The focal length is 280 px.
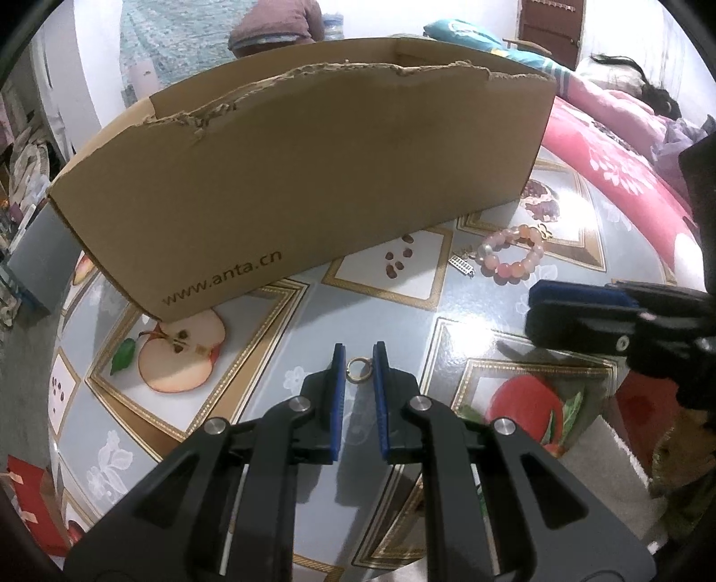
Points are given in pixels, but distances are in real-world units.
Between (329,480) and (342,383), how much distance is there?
0.157 ft

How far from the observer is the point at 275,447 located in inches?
2.40

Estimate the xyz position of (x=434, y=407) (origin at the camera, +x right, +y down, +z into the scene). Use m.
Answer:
(0.023, 0.038, 0.077)

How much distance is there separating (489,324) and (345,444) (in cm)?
9.7

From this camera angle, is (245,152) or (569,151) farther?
(569,151)

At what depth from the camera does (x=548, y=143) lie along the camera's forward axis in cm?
25.9

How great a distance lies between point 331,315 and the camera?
0.480ft

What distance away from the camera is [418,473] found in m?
0.10

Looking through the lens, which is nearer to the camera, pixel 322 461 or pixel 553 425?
pixel 322 461

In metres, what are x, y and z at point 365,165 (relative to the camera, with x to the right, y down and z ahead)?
(0.003, -0.057, 0.123)

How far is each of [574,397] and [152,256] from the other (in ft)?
0.77

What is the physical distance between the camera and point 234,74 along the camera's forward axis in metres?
0.20

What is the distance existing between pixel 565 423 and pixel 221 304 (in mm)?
210

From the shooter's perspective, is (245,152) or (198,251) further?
(198,251)

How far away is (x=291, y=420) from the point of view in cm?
7.2

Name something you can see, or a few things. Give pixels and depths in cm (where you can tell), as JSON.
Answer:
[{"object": "brown cardboard box", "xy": [313, 179], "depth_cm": 11.7}, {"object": "small gold ring", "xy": [358, 371]}, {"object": "tiny silver charm", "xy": [461, 264], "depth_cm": 16.4}]

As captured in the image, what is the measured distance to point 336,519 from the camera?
0.281 feet

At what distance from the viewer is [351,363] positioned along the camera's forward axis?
13.0 cm
